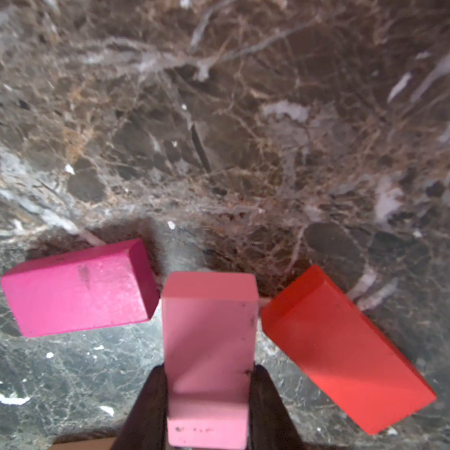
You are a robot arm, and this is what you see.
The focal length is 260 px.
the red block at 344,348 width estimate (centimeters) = 3
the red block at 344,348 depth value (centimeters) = 10
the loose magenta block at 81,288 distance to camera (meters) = 0.10
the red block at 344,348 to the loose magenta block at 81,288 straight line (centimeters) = 10
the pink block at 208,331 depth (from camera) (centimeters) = 8
